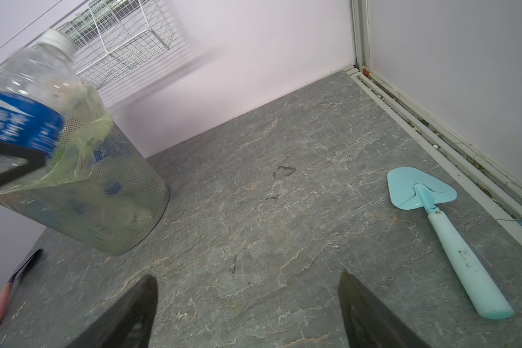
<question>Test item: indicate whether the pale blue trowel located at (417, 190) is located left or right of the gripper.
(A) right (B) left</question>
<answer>A</answer>
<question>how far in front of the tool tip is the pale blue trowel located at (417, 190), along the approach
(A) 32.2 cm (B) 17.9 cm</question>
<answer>B</answer>
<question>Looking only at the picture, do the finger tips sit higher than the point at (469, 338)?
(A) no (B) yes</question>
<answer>B</answer>
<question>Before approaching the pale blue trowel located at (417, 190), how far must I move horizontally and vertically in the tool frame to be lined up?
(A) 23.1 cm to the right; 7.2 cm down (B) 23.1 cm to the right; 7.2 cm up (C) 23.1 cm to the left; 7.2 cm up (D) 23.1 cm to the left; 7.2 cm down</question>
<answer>A</answer>
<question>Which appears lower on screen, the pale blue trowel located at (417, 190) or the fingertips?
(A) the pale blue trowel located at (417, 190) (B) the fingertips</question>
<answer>B</answer>
